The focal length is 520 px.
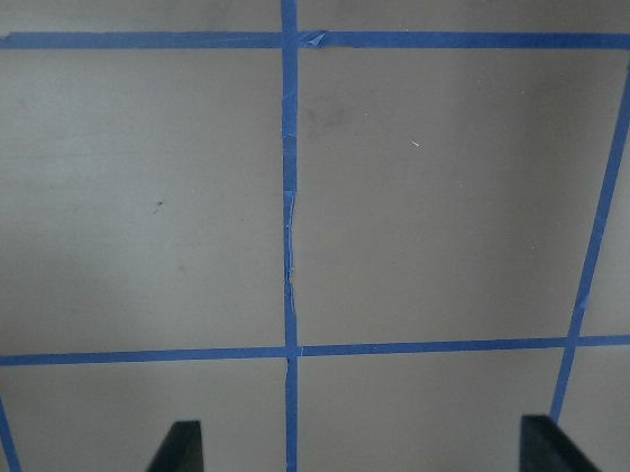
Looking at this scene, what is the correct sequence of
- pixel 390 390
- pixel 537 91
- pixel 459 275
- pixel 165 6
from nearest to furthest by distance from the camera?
pixel 165 6 → pixel 537 91 → pixel 459 275 → pixel 390 390

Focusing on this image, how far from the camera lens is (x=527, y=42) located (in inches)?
13.56

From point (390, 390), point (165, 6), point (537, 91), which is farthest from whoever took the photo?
point (390, 390)

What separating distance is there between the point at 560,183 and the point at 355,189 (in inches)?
6.02

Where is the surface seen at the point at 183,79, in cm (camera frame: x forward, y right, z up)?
(34.0, -8.5, 10.2)

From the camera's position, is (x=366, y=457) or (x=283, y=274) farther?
(x=366, y=457)

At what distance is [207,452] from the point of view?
0.460 metres

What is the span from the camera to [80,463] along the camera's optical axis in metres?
0.456

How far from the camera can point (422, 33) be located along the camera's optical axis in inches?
13.34

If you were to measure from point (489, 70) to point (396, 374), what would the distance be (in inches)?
9.87

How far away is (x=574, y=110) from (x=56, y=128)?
0.353 meters

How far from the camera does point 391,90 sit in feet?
1.152

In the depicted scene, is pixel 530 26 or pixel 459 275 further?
pixel 459 275

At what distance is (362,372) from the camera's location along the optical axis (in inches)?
17.23

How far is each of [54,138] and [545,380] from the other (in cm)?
43.4

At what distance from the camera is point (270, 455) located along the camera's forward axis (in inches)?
18.35

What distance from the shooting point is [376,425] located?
18.12 inches

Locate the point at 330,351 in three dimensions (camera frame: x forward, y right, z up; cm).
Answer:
(42.8, 1.3, -9.5)

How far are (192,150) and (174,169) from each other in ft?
0.062

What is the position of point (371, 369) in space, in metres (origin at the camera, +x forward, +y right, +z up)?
(0.437, 0.047, -0.112)

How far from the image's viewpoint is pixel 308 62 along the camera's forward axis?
1.119 ft

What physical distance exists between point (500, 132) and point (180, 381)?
0.316 meters

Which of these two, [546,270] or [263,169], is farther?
[546,270]
